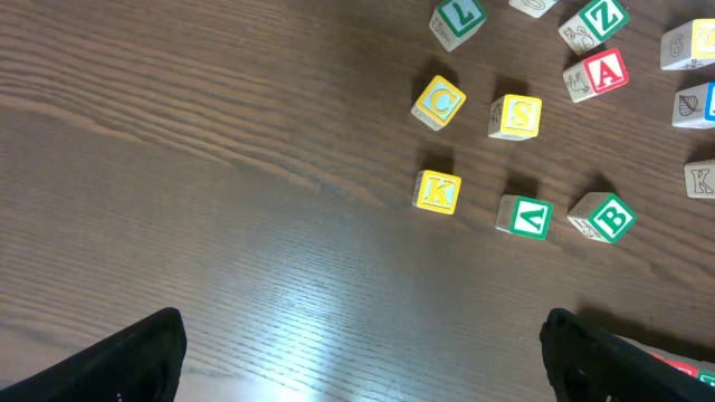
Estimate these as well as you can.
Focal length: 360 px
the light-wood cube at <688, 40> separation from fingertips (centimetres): 36
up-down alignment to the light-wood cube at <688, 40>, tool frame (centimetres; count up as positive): 6
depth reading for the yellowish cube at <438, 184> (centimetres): 29
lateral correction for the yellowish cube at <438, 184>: right
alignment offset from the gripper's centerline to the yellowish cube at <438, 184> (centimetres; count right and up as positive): 6, -4
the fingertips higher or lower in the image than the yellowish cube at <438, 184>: lower
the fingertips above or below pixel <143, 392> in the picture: above
